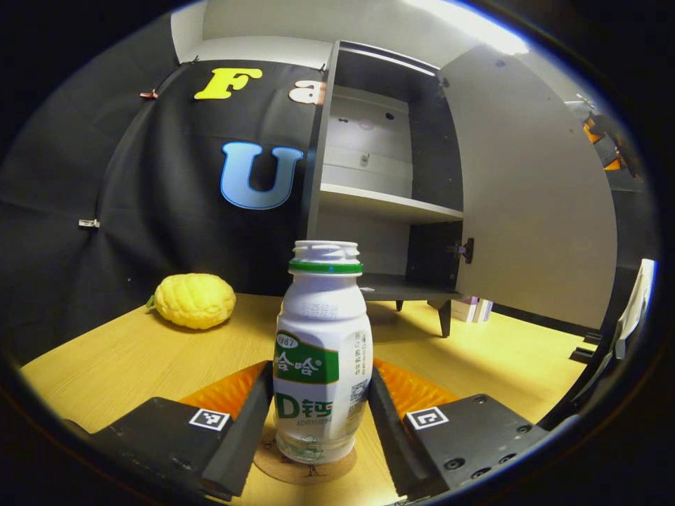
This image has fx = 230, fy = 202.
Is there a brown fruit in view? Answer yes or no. No.
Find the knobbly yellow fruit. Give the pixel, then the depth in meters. x=194, y=300, 0.358m
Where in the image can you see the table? x=150, y=358
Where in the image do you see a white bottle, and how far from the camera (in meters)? x=323, y=358, 0.088m
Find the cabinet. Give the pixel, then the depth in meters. x=386, y=176, 0.709m
